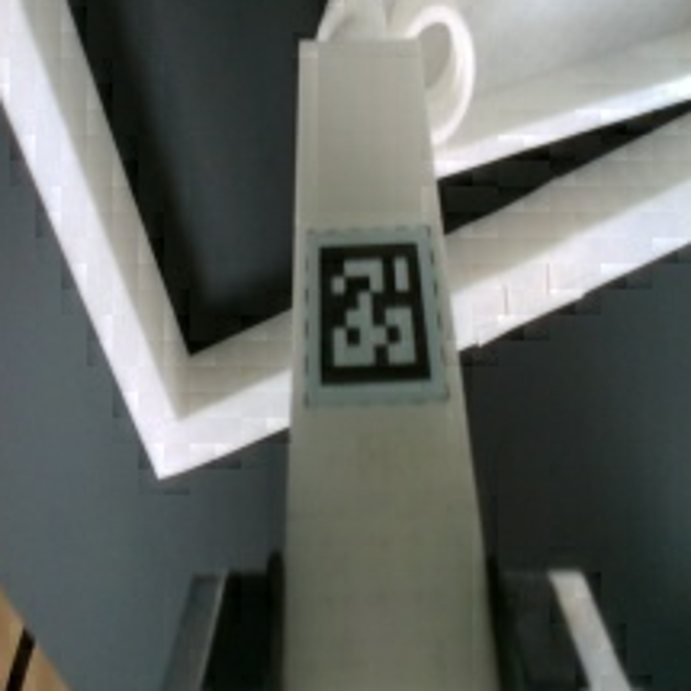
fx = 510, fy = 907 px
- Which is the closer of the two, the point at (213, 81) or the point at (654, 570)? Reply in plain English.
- The point at (213, 81) is nearer.
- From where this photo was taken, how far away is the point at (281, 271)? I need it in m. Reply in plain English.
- Looks like 0.269 m.
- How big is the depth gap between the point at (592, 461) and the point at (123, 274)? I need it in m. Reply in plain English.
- It's 0.100 m deeper.
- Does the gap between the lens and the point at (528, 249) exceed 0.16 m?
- yes
